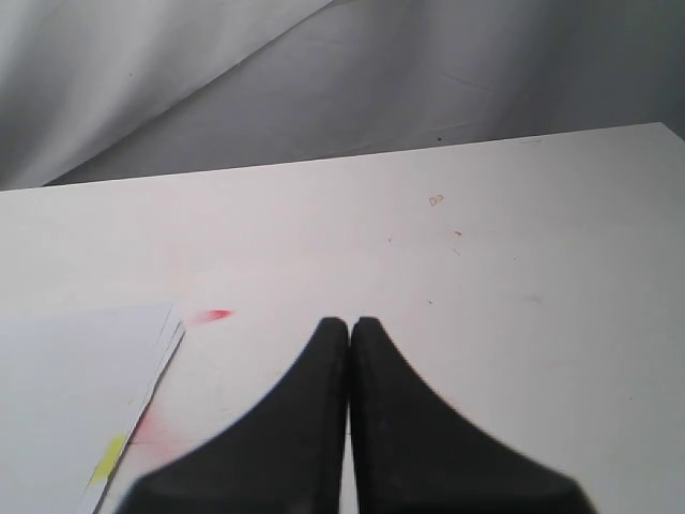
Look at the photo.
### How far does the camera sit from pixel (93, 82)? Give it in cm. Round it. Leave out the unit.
89

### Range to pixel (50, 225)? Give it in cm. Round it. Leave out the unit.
61

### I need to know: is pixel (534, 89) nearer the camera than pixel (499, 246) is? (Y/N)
N

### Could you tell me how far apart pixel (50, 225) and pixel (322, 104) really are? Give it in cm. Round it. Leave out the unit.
48

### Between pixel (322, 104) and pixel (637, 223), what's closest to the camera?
pixel (637, 223)

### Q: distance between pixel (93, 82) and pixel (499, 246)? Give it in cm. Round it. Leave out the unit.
75

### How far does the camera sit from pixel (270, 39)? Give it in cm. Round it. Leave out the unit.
85

